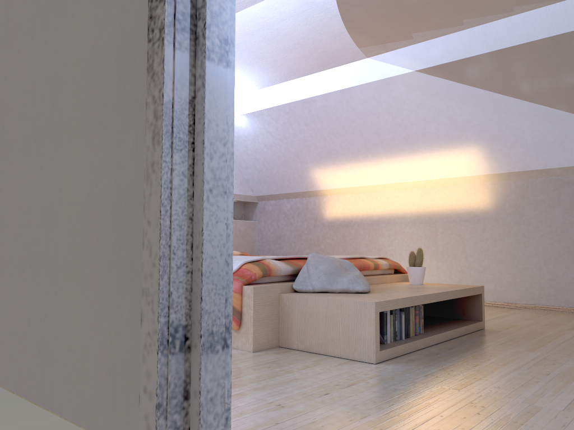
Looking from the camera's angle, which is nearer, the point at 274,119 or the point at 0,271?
the point at 0,271

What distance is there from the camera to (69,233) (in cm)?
174

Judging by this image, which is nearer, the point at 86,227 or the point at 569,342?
the point at 86,227

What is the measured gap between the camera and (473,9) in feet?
12.4

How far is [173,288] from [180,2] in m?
0.65

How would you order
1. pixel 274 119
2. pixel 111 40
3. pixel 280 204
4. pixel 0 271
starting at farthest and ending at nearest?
pixel 280 204
pixel 274 119
pixel 0 271
pixel 111 40

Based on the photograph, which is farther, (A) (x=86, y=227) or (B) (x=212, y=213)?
(A) (x=86, y=227)

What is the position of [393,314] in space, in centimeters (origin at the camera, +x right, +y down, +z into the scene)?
(59, 56, 276)

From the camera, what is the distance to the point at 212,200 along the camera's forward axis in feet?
3.76

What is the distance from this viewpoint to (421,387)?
6.73 ft

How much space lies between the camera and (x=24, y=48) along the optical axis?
2.10 meters

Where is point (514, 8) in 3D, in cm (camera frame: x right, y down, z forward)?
(171, -156, 374)

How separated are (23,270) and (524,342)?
2781 mm

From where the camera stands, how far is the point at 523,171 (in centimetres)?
471

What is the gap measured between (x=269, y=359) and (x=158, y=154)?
1714mm

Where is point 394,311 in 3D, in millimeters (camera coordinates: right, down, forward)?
(601, 539, 2770)

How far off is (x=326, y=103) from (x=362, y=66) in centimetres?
66

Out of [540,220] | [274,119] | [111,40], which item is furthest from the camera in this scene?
[274,119]

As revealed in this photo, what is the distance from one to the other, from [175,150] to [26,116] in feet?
4.17

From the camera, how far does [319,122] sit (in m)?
5.56

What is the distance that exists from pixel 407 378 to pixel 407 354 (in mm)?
502

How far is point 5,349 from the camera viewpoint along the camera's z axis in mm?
2061

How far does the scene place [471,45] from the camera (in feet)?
13.7
